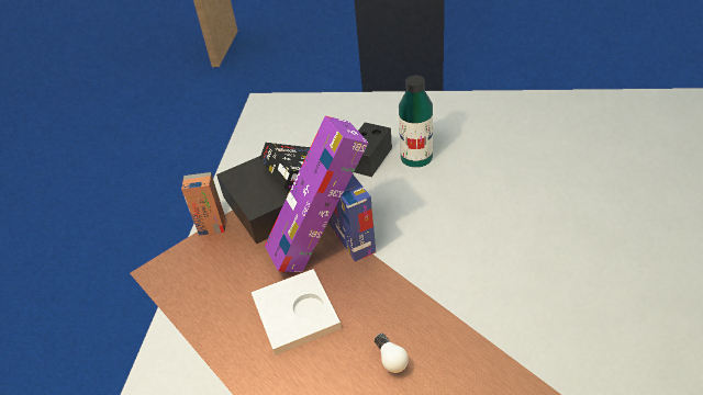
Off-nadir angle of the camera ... 48°
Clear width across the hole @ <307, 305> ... 0.04 metres
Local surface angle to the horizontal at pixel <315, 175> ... 57°
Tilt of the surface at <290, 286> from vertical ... 90°
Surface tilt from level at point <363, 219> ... 90°
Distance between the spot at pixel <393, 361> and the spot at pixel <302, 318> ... 0.14 metres
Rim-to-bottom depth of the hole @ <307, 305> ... 0.01 metres
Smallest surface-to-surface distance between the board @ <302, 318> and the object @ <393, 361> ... 0.05 metres
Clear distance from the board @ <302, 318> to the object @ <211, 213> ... 0.15 metres
